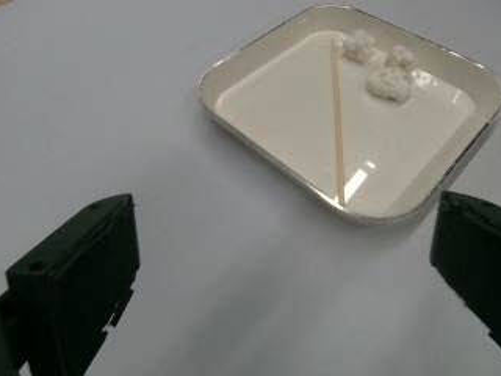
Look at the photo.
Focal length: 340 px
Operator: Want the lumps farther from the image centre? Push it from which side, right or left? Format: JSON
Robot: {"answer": "left"}
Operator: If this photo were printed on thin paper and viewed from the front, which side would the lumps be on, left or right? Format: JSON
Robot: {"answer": "right"}
